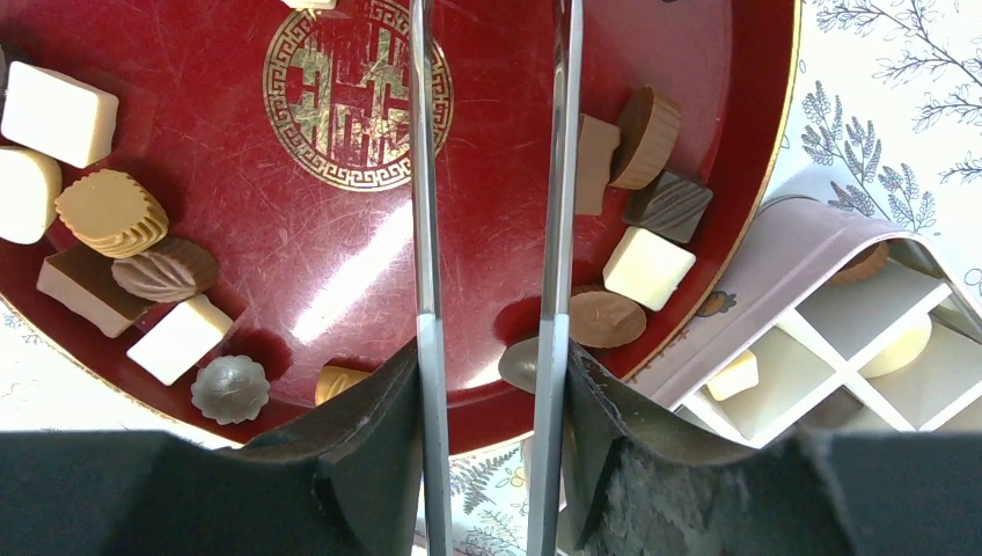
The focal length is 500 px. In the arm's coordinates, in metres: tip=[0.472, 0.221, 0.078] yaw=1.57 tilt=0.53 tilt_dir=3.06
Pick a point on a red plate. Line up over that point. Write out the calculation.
Red plate: at (261, 89)
Going straight down, the gripper lands at: (487, 274)
Error right in the picture: about -0.082 m
Error up in the picture: about 0.074 m
Picture right, in the arm's axes = (cos(yaw), sin(yaw)) = (cos(1.57), sin(1.57)) = (0.001, 1.000)
Picture up, in the arm's axes = (-sin(yaw), cos(yaw)) = (-1.000, 0.001)
Move = error right * picture right + error up * picture up = -0.082 * (0.001, 1.000) + 0.074 * (-1.000, 0.001) = (-0.074, -0.082) m
Goal = tip + move = (0.472, 0.221) + (-0.074, -0.082) = (0.398, 0.139) m
Length of the move = sqrt((-0.074)^2 + (-0.082)^2) = 0.110 m
Lined up already (within 0.02 m)? 0.110 >= 0.02, so no
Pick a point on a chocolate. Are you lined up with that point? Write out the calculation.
Chocolate: at (77, 280)
Going straight down, the gripper lands at: (487, 274)
Error right in the picture: about -0.155 m
Error up in the picture: about 0.008 m
Picture right, in the arm's axes = (cos(yaw), sin(yaw)) = (cos(1.57), sin(1.57)) = (0.001, 1.000)
Picture up, in the arm's axes = (-sin(yaw), cos(yaw)) = (-1.000, 0.001)
Move = error right * picture right + error up * picture up = -0.155 * (0.001, 1.000) + 0.008 * (-1.000, 0.001) = (-0.008, -0.155) m
Goal = tip + move = (0.472, 0.221) + (-0.008, -0.155) = (0.464, 0.066) m
Length of the move = sqrt((-0.008)^2 + (-0.155)^2) = 0.155 m
Lined up (within 0.02 m)? 0.155 >= 0.02, so no
